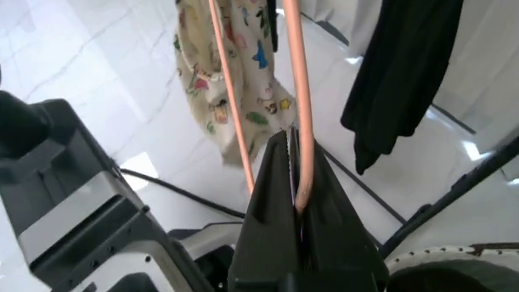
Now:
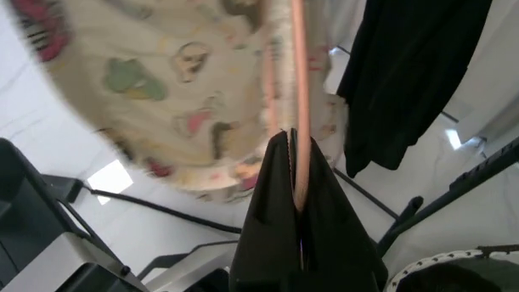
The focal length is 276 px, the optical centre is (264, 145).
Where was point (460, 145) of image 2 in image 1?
[478, 157]
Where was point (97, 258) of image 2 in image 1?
[126, 194]
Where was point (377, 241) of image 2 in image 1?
[382, 243]
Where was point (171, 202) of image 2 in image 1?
[188, 185]
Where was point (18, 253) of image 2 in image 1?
[67, 183]
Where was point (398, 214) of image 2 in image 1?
[406, 219]
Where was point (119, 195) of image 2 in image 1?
[145, 176]
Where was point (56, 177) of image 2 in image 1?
hidden
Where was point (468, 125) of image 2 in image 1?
[486, 137]
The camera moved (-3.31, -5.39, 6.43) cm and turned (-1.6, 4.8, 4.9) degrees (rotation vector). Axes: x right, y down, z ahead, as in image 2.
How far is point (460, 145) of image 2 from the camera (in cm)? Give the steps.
In image 1: (478, 157)
Lens distortion: small
With the camera's turn undone = (478, 157) rotated by (1.6, -4.8, -4.9) degrees = (443, 133)
Parallax in x = 443 − 460 = -17 px
Pixels from centre = 443 − 264 = 179 px
Depth = (focal length × move right − pixels from centre × move ahead) / parallax = (276 × (-3.31) − 179 × 6.43) / (-17) = (-913.56 − 1150.97) / (-17) = -2064.53 / (-17) = 121.4 cm
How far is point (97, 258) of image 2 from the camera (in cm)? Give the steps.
In image 1: (126, 194)
Lens distortion: small
With the camera's turn undone = (126, 194) rotated by (1.6, -4.8, -4.9) degrees = (101, 201)
Parallax in y = 201 − 258 = -57 px
Pixels from centre = 201 − 145 = 56 px
Depth = (focal length × move down − pixels from centre × move ahead) / parallax = (276 × (-5.39) − 56 × 6.43) / (-57) = (-1487.64 − 360.08) / (-57) = -1847.72 / (-57) = 32.4 cm
